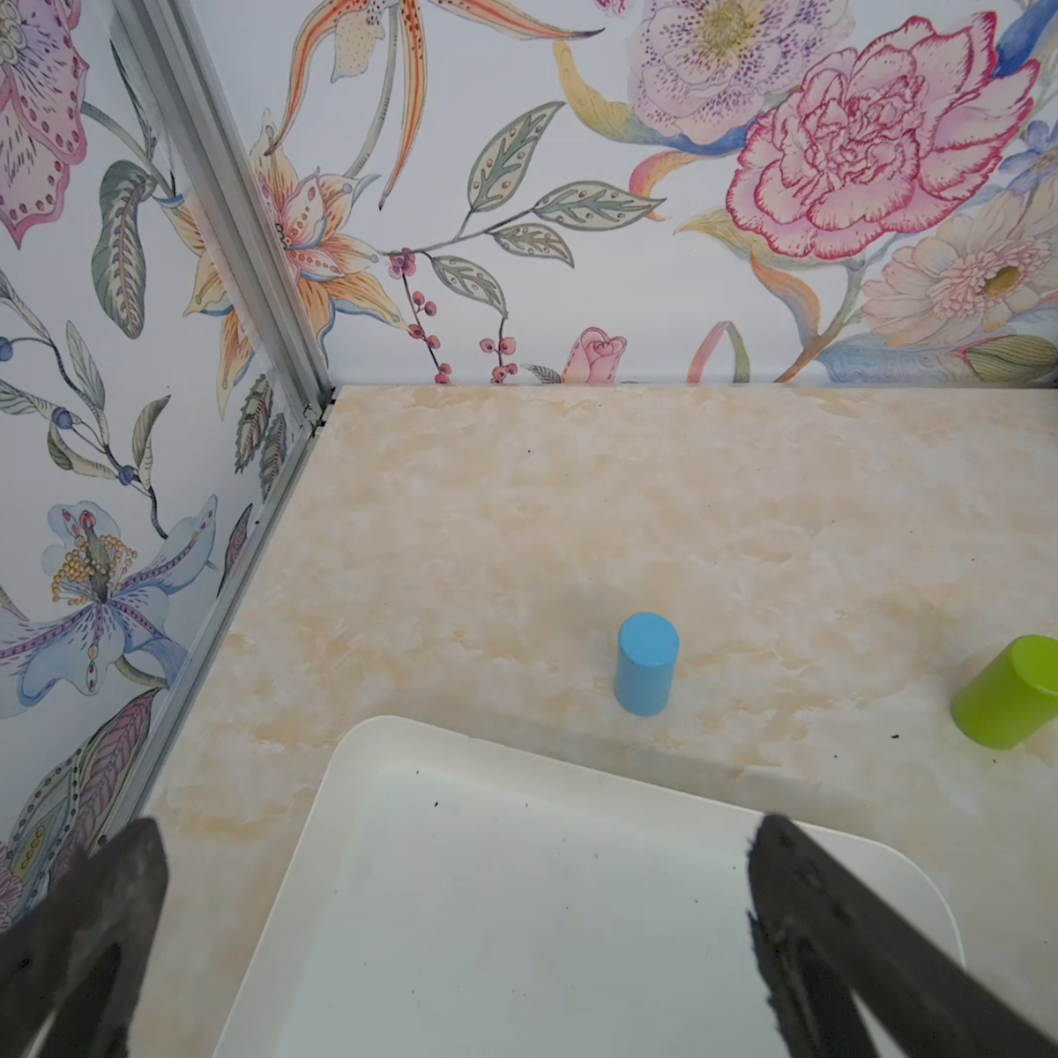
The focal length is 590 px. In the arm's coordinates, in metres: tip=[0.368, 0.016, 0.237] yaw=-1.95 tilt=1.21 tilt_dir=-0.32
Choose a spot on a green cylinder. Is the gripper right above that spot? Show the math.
Green cylinder: pixel (1037, 677)
Spot straight below the gripper: (538, 1000)
Error right in the image ≈ 0.230 m
Error up in the image ≈ 0.098 m
Image right, in the arm's axes = (cos(yaw), sin(yaw)) = (cos(-1.95), sin(-1.95)) = (-0.370, -0.929)
Image up, in the arm's axes = (-sin(yaw), cos(yaw)) = (0.929, -0.370)
Move = error right × image right + error up × image up = 0.230 × (-0.370, -0.929) + 0.098 × (0.929, -0.370) = (0.006, -0.250) m
Target = tip + move = (0.368, 0.016) + (0.006, -0.250) = (0.374, -0.234) m
Length of the move = √(0.006² + (-0.250)²) = 0.250 m
Lined up (within 0.02 m)? 0.250 ≥ 0.02, so no
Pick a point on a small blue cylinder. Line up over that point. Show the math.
Small blue cylinder: pixel (649, 644)
Spot straight below the gripper: (538, 1000)
Error right in the image ≈ 0.070 m
Error up in the image ≈ 0.129 m
Image right, in the arm's axes = (cos(yaw), sin(yaw)) = (cos(-1.95), sin(-1.95)) = (-0.370, -0.929)
Image up, in the arm's axes = (-sin(yaw), cos(yaw)) = (0.929, -0.370)
Move = error right × image right + error up × image up = 0.070 × (-0.370, -0.929) + 0.129 × (0.929, -0.370) = (0.094, -0.113) m
Target = tip + move = (0.368, 0.016) + (0.094, -0.113) = (0.462, -0.097) m
Length of the move = √(0.094² + (-0.113)²) = 0.147 m
Lined up to begin with (within 0.02 m)? 0.147 ≥ 0.02, so no
